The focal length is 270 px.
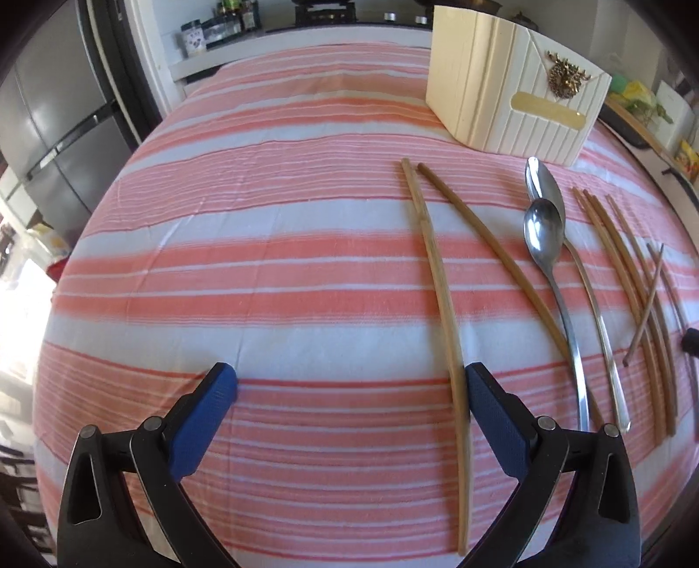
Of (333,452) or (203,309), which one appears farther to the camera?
(203,309)

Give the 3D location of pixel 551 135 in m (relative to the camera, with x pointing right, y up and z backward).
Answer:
(0.188, 0.141, -0.163)

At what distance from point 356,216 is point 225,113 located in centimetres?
24.0

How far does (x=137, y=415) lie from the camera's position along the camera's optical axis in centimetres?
9.7

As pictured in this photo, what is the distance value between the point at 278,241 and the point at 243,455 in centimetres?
11.0

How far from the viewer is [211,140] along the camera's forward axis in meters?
0.213

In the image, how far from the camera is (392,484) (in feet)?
0.283

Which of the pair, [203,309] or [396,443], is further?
[203,309]

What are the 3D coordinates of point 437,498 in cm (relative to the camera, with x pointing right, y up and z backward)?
(3.7, -8.5, -8.1)

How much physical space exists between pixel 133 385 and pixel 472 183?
25.1cm

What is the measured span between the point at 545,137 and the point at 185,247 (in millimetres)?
306

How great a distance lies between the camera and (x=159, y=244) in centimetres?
15.1

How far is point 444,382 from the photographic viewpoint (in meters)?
0.107

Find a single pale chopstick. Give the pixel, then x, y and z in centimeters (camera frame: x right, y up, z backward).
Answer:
(441, 297), at (4.6, -0.4, -12.6)

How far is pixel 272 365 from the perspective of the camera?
0.369 ft

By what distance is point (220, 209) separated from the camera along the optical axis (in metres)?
0.162

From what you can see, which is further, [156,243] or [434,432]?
[156,243]

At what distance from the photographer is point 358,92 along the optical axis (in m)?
0.250
